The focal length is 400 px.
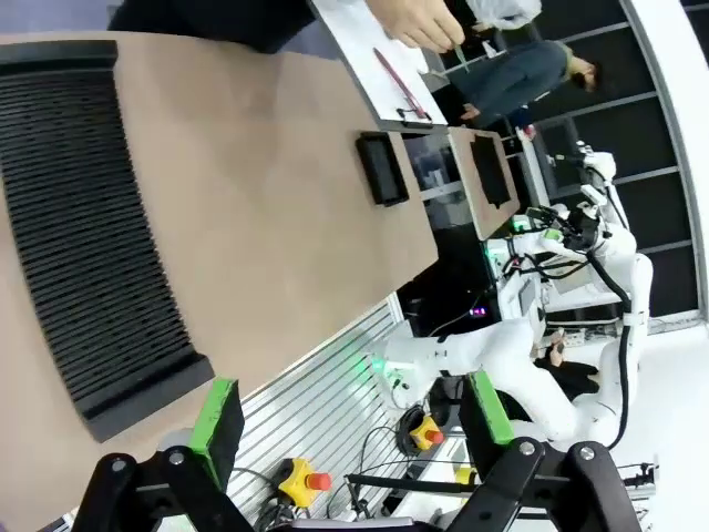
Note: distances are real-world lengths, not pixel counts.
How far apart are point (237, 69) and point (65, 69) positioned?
0.34 meters

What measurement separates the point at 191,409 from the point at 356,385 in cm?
58.1

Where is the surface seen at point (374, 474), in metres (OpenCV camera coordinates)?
(0.057, 0.554, 1.003)

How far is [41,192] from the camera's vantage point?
0.35m

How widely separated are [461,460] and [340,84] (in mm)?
1288

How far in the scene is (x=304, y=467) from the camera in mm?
742

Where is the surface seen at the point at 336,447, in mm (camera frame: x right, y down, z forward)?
(-43, 421, 905)

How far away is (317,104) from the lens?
83.4cm

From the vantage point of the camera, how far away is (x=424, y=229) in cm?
113.4

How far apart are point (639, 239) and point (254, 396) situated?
4873mm

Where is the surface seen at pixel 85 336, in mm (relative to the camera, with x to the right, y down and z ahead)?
(-297, 71, 373)

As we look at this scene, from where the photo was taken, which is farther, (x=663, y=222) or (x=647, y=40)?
(x=663, y=222)

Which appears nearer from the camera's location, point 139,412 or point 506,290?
point 139,412

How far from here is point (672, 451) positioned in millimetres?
2486

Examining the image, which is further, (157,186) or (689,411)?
(689,411)

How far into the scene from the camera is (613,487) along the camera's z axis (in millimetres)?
83

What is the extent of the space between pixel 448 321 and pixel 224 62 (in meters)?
2.08

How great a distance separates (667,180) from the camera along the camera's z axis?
3504 millimetres

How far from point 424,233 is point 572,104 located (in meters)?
4.00

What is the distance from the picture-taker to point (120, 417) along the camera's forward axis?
1.194ft

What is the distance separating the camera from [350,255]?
2.729ft

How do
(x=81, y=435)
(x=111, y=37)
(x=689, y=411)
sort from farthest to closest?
(x=689, y=411), (x=111, y=37), (x=81, y=435)

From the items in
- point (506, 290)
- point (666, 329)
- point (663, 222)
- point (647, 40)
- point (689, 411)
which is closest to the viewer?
point (506, 290)
